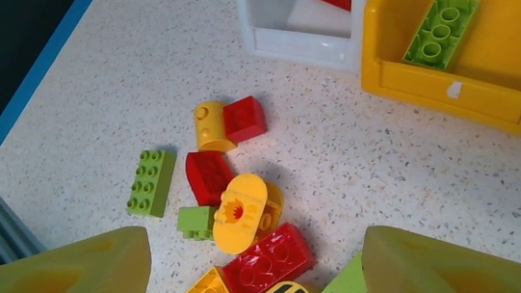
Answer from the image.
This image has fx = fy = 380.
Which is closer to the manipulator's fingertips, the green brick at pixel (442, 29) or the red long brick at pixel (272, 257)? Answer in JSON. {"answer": "red long brick"}
